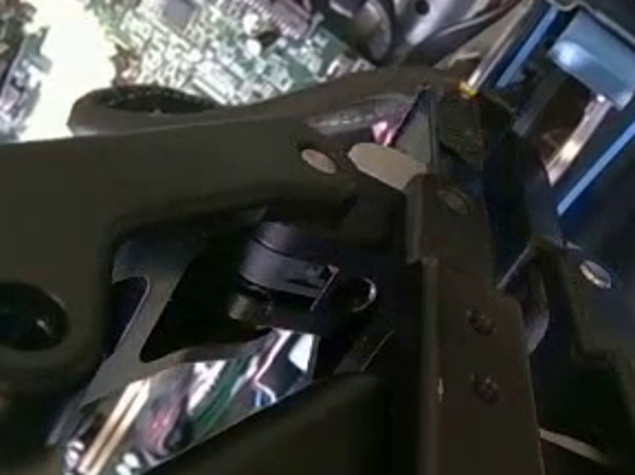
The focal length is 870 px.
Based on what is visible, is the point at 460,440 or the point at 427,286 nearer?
the point at 460,440

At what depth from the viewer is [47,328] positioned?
0.075m

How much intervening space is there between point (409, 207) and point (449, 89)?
4.1 cm

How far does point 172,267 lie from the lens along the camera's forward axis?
3.80 inches

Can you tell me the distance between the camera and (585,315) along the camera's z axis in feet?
0.355

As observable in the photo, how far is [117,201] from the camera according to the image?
8.8 centimetres

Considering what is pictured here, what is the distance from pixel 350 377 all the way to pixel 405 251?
24mm

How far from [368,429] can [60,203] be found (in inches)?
1.39

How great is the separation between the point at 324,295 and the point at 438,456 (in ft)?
0.129

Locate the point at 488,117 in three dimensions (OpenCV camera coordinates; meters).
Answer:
(0.030, -0.021, 0.150)

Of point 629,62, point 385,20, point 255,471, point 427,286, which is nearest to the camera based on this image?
point 255,471

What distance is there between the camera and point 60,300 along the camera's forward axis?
0.075 m

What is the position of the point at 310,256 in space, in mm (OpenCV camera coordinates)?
(0, 2, 106)

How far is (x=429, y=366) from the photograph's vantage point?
82 millimetres

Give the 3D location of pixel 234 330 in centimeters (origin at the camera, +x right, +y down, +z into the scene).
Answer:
(-0.9, 1.1, 10.4)

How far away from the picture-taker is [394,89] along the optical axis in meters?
0.152

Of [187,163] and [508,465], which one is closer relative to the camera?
[508,465]

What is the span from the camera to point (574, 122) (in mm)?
156

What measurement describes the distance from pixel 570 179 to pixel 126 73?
20.5 centimetres

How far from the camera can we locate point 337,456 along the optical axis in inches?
3.06

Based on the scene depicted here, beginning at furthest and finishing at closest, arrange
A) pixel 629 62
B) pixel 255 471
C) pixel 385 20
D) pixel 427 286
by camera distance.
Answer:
1. pixel 385 20
2. pixel 629 62
3. pixel 427 286
4. pixel 255 471

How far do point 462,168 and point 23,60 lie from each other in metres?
0.276

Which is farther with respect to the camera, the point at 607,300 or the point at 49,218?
the point at 607,300
